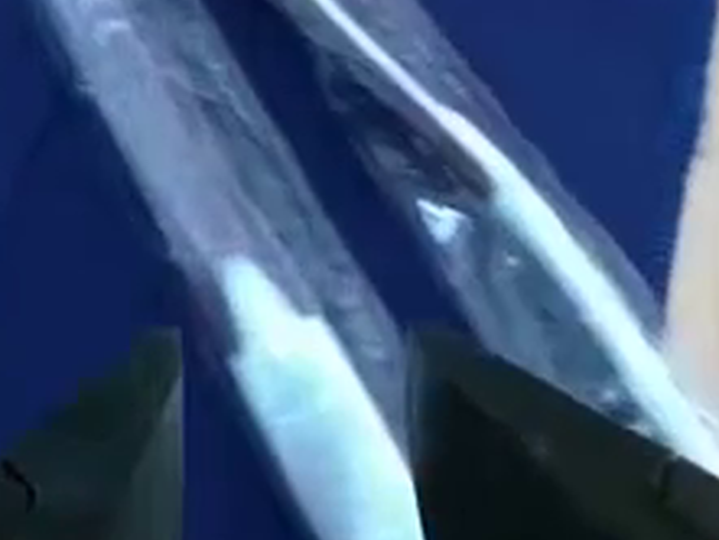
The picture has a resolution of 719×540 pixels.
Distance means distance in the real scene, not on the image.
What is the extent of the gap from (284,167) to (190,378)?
33mm

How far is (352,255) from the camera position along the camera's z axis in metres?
0.150

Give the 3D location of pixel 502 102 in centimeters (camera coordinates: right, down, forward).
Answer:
(2.2, -2.7, 16.9)

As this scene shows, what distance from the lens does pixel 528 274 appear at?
6.04 inches

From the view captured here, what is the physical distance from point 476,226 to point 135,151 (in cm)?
5.0

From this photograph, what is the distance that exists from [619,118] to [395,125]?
0.139 ft

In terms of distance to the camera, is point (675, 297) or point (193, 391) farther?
point (675, 297)

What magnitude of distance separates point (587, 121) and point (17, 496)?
128 millimetres

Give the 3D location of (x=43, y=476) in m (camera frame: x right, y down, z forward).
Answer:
(-0.021, 0.014, 0.070)

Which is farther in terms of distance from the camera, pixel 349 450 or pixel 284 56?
pixel 284 56

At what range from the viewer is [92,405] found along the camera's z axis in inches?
3.26

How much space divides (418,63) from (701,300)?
0.056 meters

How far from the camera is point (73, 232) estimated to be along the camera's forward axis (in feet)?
0.455

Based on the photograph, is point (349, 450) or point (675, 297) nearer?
point (349, 450)

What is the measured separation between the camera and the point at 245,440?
0.137 meters

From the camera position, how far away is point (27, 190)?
13.8 centimetres

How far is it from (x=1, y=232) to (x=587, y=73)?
9.8 cm

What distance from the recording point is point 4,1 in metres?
0.147

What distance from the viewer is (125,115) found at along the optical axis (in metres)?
0.143

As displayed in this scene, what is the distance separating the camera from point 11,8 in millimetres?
147

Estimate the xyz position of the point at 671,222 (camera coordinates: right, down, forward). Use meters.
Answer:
(0.047, -0.008, 0.173)
